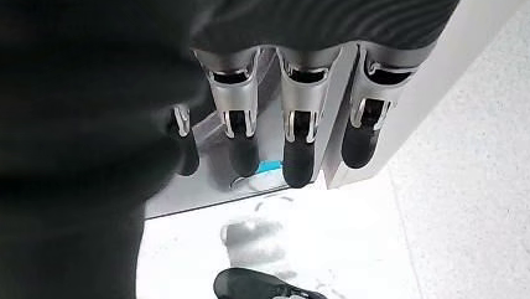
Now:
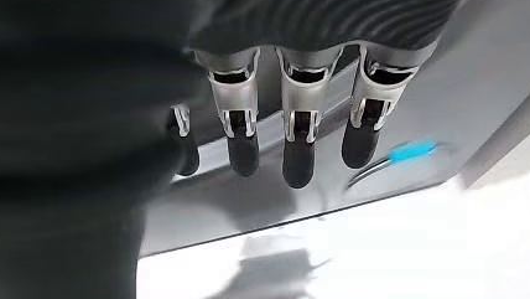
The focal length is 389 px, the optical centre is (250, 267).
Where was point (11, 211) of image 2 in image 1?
on the gripper
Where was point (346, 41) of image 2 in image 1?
on the gripper
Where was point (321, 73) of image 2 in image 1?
on the gripper
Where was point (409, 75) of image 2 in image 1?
on the gripper
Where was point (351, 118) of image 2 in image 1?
on the gripper
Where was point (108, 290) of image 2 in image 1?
on the gripper
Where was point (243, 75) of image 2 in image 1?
on the gripper
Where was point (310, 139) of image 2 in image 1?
on the gripper
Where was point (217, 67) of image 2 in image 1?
on the gripper
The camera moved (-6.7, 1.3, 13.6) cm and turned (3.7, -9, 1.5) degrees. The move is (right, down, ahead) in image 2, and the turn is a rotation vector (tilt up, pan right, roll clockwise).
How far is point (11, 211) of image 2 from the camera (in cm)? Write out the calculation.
Match in image 1: it moves with the camera, so can't triangulate
Depth by eye: about 4.9 cm
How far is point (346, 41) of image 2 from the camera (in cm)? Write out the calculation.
Match in image 1: it moves with the camera, so can't triangulate
Depth by eye: about 8.1 cm
